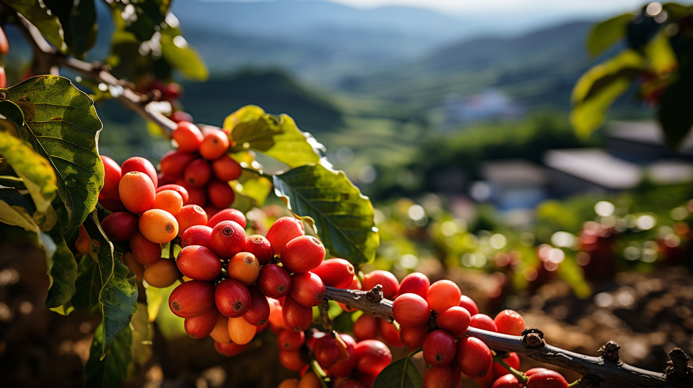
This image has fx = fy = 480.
object width the coffee cherry located at (191, 299) - 1.5 centimeters
the green leaf located at (332, 210) grasp width - 2.3 centimeters
the coffee cherry located at (191, 299) range from camera - 14.6 centimeters
